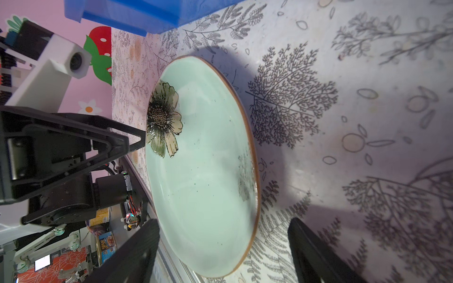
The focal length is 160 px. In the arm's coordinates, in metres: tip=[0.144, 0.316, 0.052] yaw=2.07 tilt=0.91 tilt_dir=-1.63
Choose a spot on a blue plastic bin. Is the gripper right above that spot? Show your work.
Blue plastic bin: pixel (142, 13)
Spot straight below the gripper: (247, 214)
Offset right in the picture ≈ -0.091 m
Offset up in the picture ≈ 0.155 m
Picture right, in the arm's axes = (cos(yaw), sin(yaw)) = (cos(2.07), sin(2.07)) = (-0.479, 0.878)
Picture up, in the arm's axes = (-sin(yaw), cos(yaw)) = (-0.878, -0.479)
Move = offset right × picture right + offset up × picture up = -0.091 × (-0.479, 0.878) + 0.155 × (-0.878, -0.479) = (-0.093, -0.154) m
Target = tip + move = (0.144, 0.316) + (-0.093, -0.154) = (0.051, 0.162) m
Length of the move = √((-0.093)² + (-0.154)²) = 0.180 m
Lined up (within 0.02 m)? 0.180 ≥ 0.02, so no
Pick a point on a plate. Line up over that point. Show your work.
Plate: pixel (202, 165)
Spot straight below the gripper: (247, 214)
Offset right in the picture ≈ -0.065 m
Offset up in the picture ≈ 0.022 m
Picture right, in the arm's axes = (cos(yaw), sin(yaw)) = (cos(2.07), sin(2.07)) = (-0.479, 0.878)
Picture up, in the arm's axes = (-sin(yaw), cos(yaw)) = (-0.878, -0.479)
Move = offset right × picture right + offset up × picture up = -0.065 × (-0.479, 0.878) + 0.022 × (-0.878, -0.479) = (0.012, -0.068) m
Target = tip + move = (0.144, 0.316) + (0.012, -0.068) = (0.156, 0.248) m
Length of the move = √(0.012² + (-0.068)²) = 0.069 m
Already lined up (within 0.02 m)? 0.069 ≥ 0.02, so no
